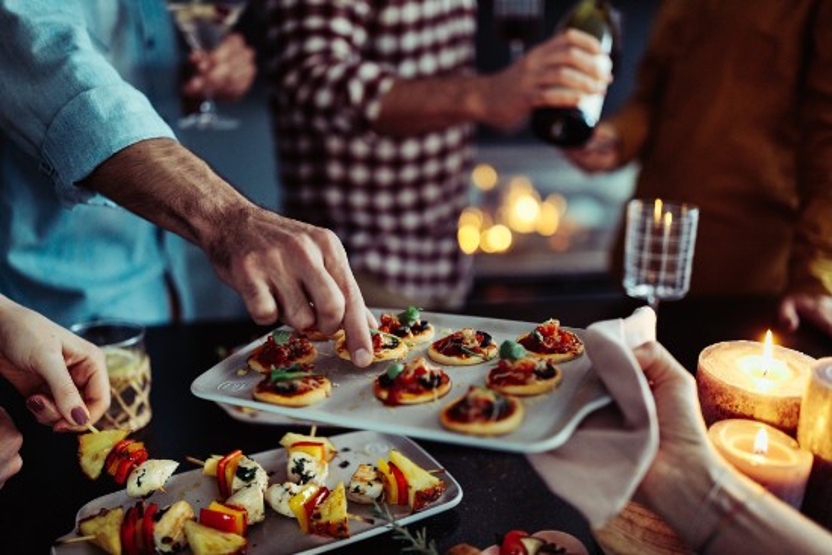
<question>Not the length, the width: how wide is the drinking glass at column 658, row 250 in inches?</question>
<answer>Approx. 3.1 in</answer>
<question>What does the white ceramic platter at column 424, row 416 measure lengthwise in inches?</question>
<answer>Approx. 12.9 in</answer>
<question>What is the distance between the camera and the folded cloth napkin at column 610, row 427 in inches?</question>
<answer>Approx. 32.0 in</answer>
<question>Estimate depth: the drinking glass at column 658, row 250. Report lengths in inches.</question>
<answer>Approx. 51.1 in</answer>
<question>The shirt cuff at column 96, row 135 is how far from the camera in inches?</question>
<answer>Approx. 40.5 in</answer>
